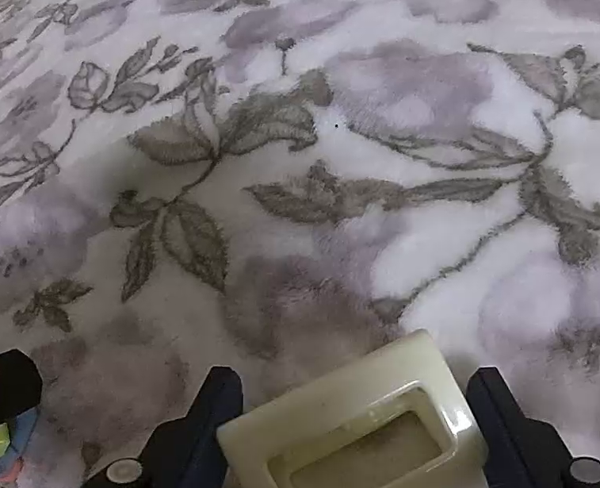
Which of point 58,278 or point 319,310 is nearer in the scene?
point 319,310

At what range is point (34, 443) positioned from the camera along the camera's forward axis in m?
0.14

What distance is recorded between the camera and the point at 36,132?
0.733 feet

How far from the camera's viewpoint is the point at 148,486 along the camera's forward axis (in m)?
0.07

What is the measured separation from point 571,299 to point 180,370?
4.55 inches

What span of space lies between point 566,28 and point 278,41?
132 mm

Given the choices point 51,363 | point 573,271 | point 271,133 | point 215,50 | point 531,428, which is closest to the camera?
point 531,428

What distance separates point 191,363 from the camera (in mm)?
140

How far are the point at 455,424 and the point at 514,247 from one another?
64 mm

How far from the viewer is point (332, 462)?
0.305 ft

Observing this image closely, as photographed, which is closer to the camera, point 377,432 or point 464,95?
point 377,432

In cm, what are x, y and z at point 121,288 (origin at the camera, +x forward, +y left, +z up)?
(16.0, 6.2, -1.5)

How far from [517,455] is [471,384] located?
0.03 m

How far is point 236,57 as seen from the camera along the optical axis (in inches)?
8.30

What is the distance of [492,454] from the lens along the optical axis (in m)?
0.09

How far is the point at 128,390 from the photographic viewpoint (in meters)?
0.14

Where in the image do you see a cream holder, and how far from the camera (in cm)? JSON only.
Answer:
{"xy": [361, 462], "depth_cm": 9.3}

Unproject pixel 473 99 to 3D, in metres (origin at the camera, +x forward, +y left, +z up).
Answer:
(0.162, -0.062, 0.053)
